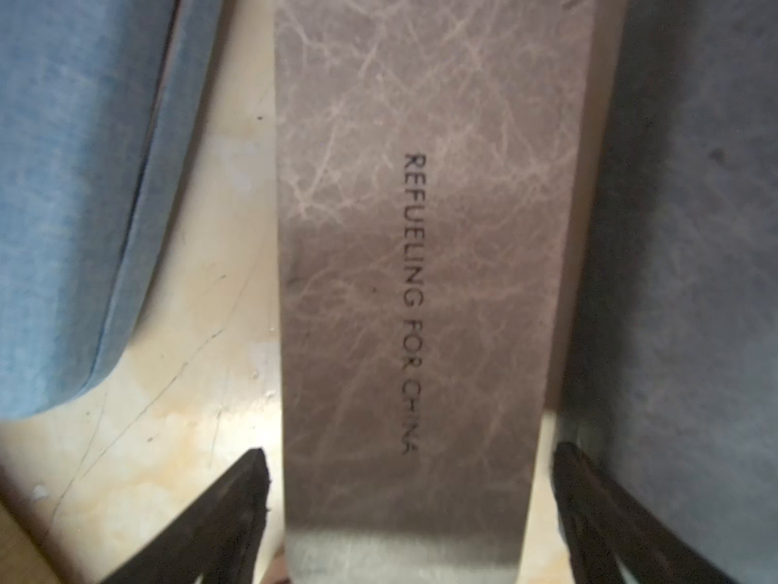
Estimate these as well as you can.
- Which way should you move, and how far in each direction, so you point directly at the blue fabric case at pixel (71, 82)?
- Translate 72 mm to the left and 94 mm up.
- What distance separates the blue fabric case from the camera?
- Close to 70 mm.
